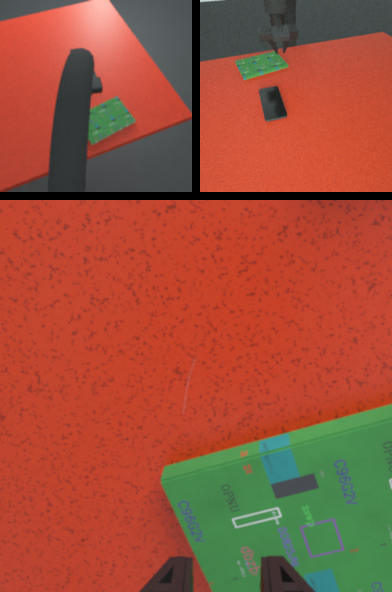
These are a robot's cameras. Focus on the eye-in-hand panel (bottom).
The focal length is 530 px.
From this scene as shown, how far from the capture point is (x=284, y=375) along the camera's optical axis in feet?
0.698

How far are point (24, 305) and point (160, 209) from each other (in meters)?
0.065

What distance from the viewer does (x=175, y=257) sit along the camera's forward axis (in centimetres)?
19.8

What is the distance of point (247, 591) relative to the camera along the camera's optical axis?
24.8cm

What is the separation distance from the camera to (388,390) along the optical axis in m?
0.210

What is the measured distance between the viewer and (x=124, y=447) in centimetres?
23.5

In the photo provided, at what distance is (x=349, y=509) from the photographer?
0.223 meters

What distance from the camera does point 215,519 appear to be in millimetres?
232

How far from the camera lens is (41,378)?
0.739 feet

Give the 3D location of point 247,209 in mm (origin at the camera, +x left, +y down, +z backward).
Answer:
(-18, -66, -188)

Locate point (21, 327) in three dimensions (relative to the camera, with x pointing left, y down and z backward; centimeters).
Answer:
(6.9, -2.7, -21.6)

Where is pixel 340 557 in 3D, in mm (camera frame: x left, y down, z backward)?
(-65, 73, -234)

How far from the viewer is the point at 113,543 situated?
10.19 inches
